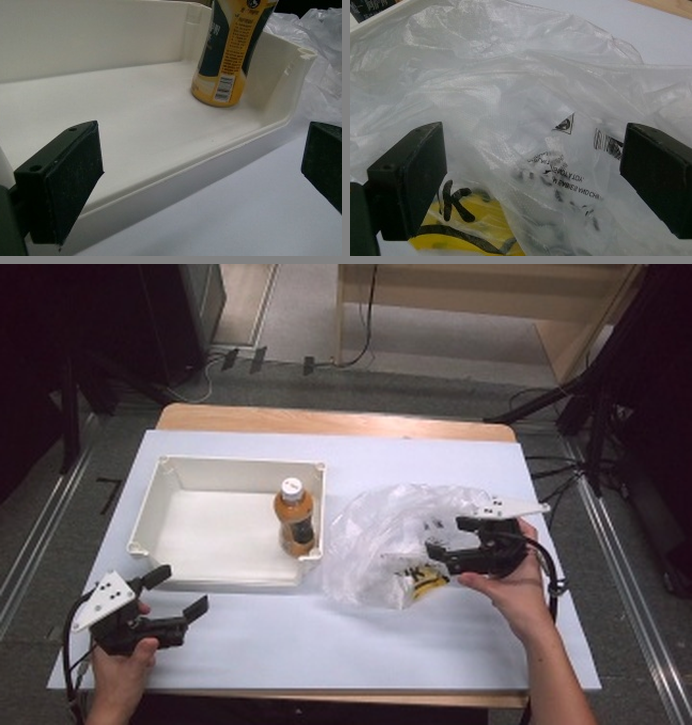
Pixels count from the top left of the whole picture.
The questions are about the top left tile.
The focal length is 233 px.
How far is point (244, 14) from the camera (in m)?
0.210
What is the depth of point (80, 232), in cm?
13.9
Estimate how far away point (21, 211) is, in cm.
6.5
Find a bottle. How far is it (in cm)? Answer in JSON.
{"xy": [230, 48], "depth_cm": 23.1}
